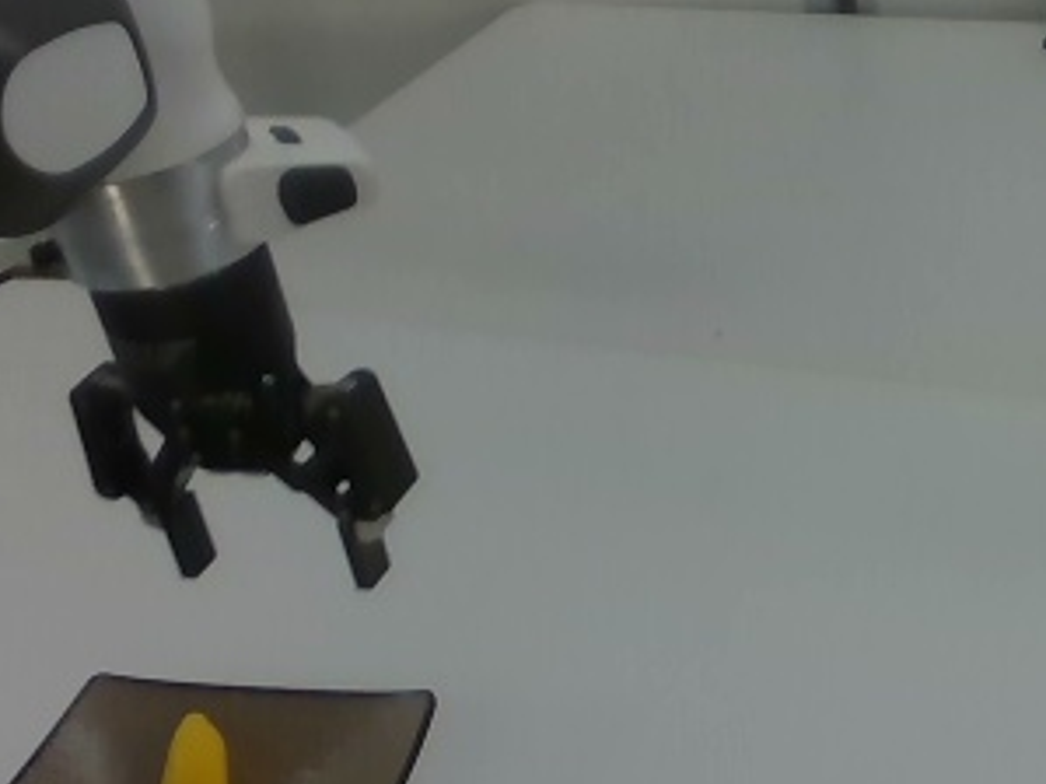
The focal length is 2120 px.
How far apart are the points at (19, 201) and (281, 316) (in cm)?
16.8
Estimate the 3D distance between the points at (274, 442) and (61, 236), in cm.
12.6
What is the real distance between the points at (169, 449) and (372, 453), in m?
0.096
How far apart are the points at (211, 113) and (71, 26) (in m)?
0.097
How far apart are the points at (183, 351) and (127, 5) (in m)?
0.149
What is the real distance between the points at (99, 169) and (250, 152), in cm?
9.0
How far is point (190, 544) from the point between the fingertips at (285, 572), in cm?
4.6
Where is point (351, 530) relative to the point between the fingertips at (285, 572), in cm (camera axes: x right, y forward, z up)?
3.9, -4.0, 2.0
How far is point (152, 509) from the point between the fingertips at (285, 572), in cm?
6.5
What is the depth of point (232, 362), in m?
0.881
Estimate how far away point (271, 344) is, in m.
0.894
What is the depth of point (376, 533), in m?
0.942
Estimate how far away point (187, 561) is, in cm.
97.7
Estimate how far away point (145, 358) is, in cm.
87.6
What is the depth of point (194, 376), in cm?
87.8
